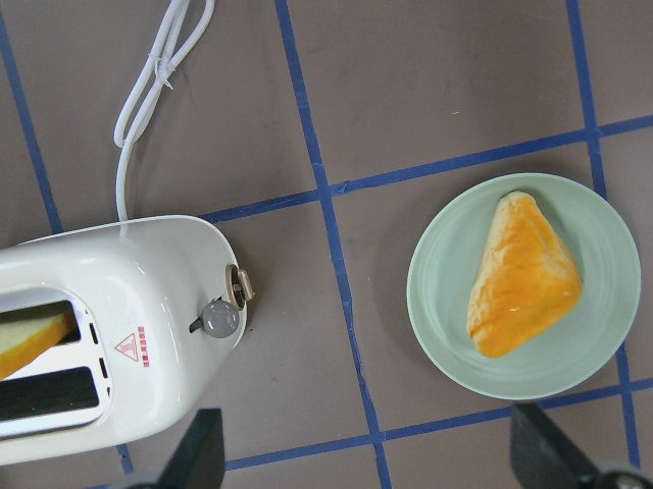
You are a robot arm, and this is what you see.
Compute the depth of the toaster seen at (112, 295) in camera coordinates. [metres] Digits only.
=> 0.272
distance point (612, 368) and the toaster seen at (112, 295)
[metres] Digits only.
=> 0.431
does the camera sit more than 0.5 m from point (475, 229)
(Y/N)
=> N
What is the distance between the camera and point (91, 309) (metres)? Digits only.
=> 0.273
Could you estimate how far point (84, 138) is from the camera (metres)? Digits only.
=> 0.416
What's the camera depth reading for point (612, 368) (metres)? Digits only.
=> 0.438
